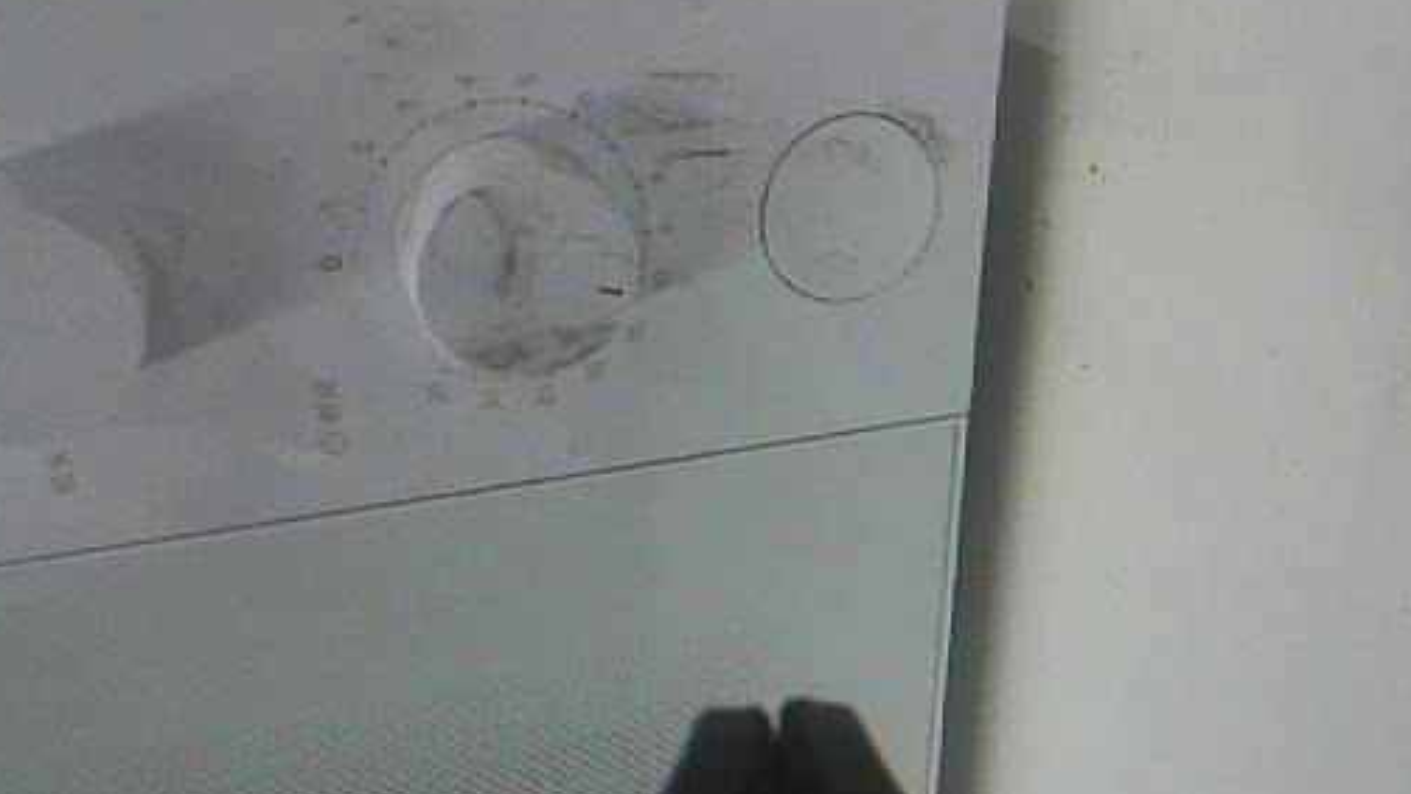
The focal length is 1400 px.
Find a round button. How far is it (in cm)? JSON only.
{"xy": [854, 197], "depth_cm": 25.9}
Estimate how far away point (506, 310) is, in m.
0.227
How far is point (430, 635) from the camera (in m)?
0.269
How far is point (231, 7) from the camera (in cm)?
21.0
